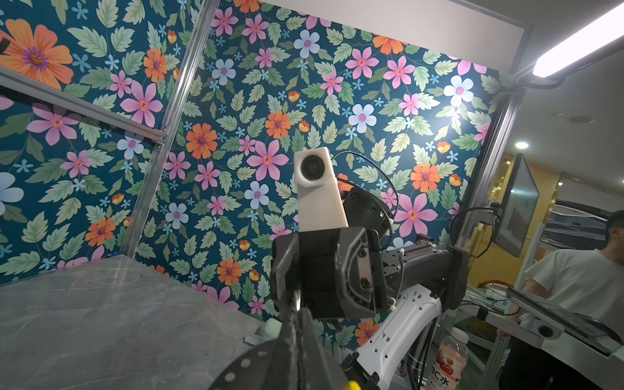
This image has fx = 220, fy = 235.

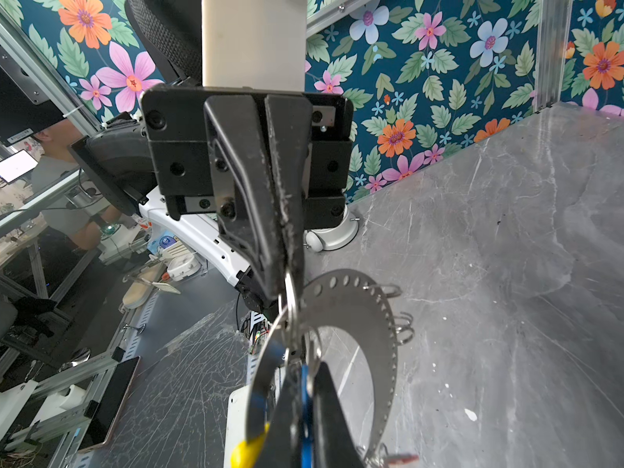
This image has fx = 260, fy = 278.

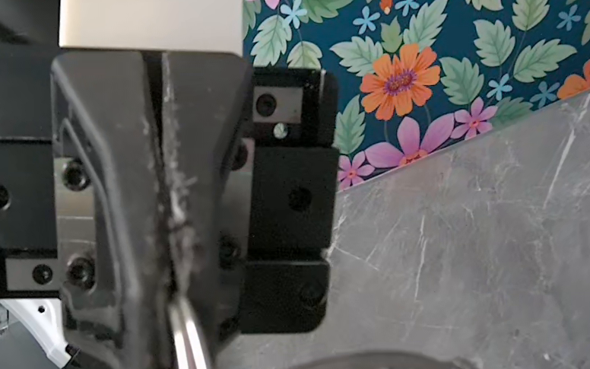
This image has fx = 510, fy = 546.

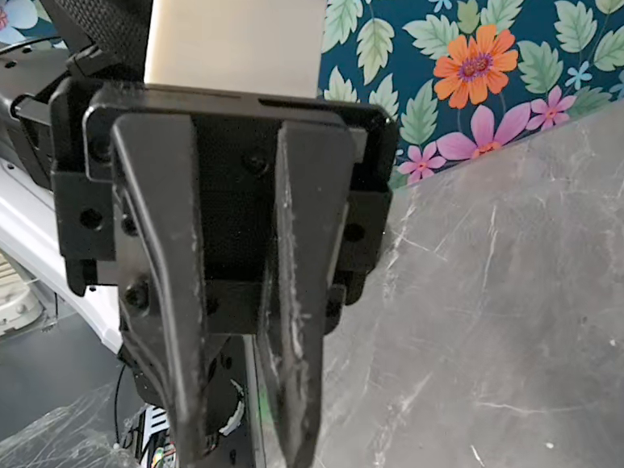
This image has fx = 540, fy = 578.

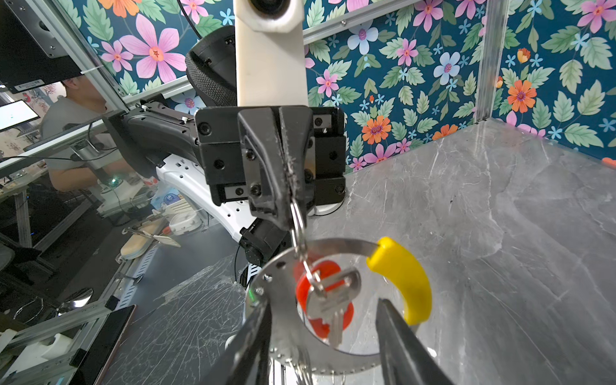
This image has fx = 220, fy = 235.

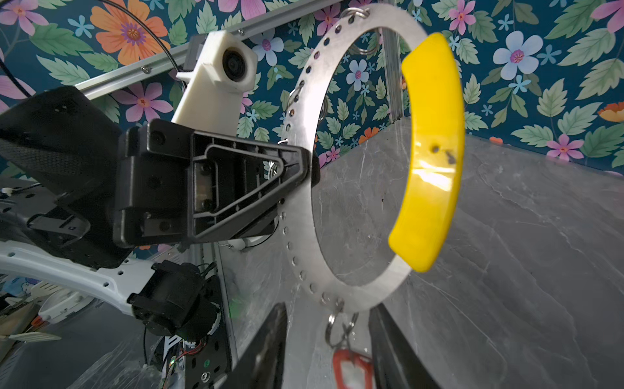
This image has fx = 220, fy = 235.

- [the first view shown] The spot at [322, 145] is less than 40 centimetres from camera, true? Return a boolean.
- false
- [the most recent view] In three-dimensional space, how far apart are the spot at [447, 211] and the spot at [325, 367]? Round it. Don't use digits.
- thirty-four centimetres
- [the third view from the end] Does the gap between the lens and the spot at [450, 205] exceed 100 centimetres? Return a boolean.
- false
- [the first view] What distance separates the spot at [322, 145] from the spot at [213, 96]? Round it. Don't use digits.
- forty-two centimetres
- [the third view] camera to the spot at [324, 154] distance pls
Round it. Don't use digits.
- fifteen centimetres
